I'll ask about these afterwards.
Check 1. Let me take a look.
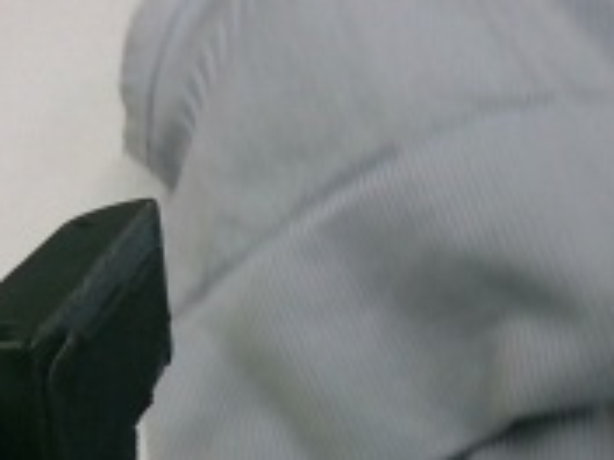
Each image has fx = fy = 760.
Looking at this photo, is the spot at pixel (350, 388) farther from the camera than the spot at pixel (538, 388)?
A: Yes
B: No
A
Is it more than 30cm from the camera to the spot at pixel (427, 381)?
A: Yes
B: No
B
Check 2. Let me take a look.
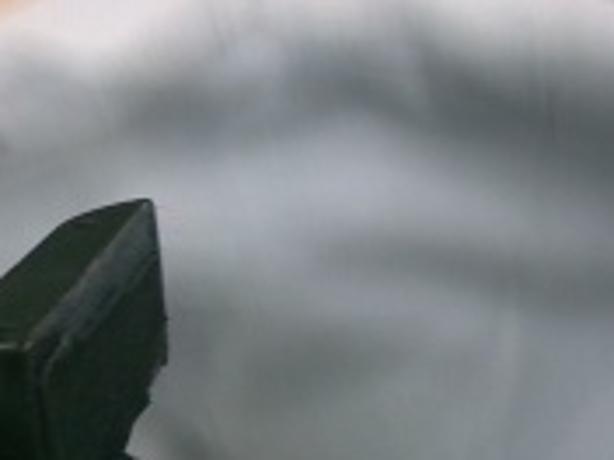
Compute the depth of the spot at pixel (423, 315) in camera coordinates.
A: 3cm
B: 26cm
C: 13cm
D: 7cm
B
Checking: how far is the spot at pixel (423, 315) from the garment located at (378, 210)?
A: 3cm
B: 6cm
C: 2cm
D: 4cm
B
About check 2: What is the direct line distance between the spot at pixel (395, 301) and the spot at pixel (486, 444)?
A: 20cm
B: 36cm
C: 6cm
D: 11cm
C
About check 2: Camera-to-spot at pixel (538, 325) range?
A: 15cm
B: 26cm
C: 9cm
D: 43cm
B
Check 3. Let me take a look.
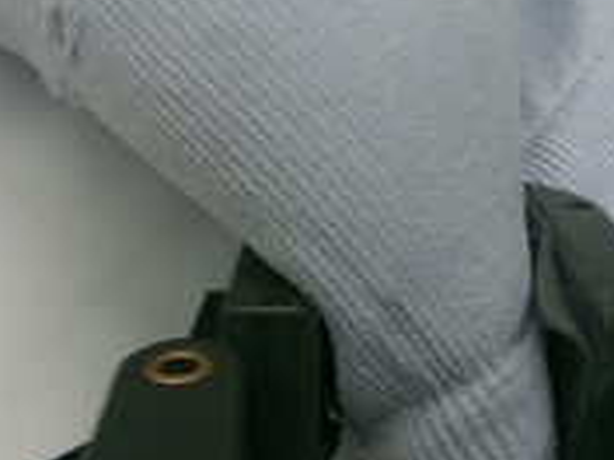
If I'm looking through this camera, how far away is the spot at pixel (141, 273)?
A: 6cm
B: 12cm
B
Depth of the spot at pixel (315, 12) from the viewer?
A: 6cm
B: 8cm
B
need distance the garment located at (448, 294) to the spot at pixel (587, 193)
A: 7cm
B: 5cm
B
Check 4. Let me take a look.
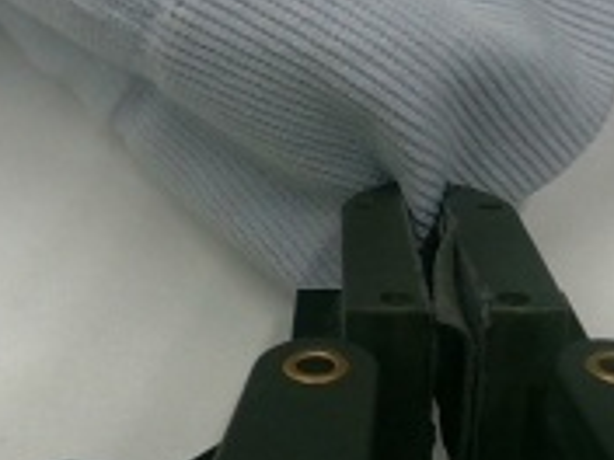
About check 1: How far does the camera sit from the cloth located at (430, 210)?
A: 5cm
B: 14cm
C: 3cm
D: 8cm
B
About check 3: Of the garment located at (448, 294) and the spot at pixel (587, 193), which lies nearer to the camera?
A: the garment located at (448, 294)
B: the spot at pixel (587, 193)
A
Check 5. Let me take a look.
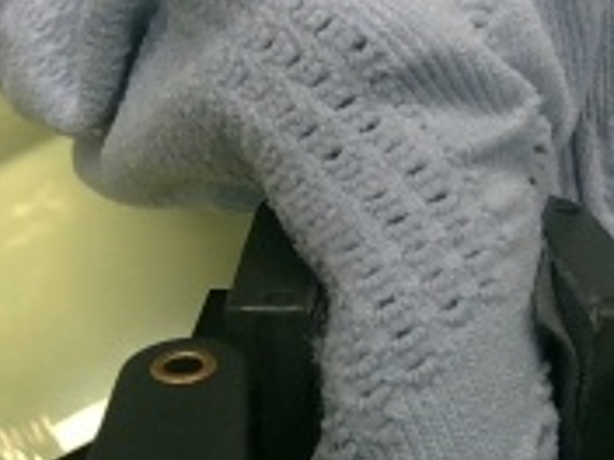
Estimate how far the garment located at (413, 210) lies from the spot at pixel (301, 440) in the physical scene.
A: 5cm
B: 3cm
B
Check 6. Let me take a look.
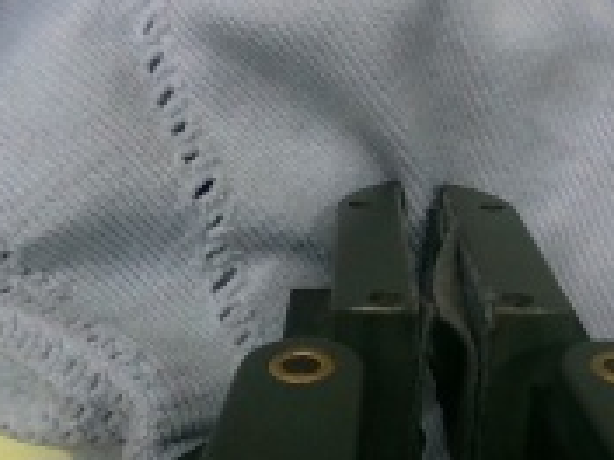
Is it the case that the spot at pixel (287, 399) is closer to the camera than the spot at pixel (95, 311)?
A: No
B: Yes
B
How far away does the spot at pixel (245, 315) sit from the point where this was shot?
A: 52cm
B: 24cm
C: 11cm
C
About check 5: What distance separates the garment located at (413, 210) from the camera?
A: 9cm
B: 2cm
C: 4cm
A
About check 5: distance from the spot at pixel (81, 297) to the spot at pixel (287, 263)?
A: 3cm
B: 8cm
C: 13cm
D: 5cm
C
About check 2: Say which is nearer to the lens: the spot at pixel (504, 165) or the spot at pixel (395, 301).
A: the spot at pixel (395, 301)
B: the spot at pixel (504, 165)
A
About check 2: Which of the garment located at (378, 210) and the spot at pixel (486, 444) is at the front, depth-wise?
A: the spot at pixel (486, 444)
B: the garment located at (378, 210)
A
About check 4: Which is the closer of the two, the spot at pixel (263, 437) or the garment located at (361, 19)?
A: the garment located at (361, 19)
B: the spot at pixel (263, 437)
B
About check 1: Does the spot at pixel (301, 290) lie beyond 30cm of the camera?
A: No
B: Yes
A
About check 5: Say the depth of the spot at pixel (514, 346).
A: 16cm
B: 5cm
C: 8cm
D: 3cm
C
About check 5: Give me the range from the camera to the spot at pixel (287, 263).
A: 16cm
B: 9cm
B
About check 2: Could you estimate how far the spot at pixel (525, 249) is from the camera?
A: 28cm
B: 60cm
A
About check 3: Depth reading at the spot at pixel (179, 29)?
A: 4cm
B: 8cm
B
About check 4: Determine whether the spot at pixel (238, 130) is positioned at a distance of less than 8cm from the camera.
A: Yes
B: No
B
